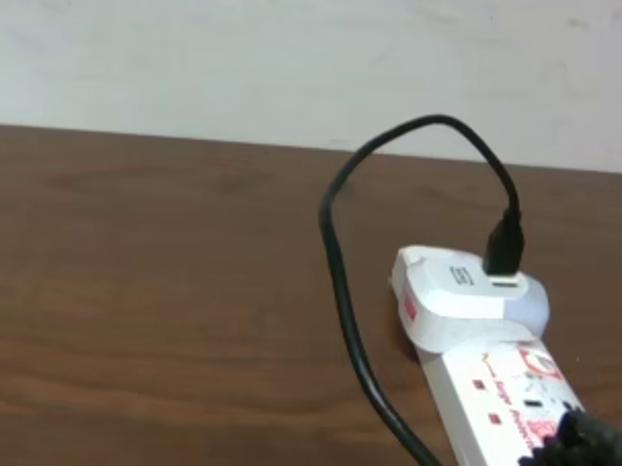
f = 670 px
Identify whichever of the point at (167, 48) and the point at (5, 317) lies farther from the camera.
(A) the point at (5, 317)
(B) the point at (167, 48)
(B)
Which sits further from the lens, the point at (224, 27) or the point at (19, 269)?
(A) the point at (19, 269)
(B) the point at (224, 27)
(B)
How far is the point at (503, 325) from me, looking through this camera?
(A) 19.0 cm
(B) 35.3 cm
(B)
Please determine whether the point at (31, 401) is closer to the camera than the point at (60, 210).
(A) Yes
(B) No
(A)
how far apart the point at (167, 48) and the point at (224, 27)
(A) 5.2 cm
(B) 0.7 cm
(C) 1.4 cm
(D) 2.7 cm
(A)
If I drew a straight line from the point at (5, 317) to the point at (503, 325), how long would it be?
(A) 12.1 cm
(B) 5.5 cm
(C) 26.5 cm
(C)
